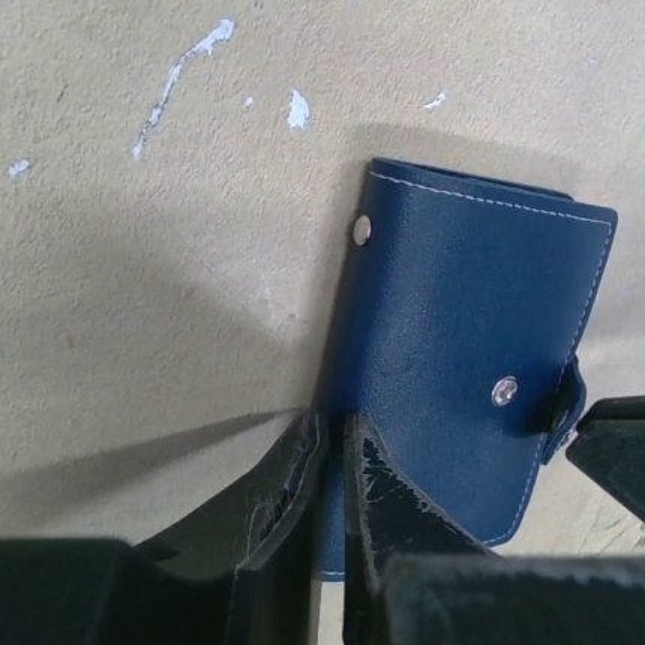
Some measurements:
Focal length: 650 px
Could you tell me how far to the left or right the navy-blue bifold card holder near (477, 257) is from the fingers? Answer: right 3.4 cm
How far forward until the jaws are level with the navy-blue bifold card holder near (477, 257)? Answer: 3.3 cm
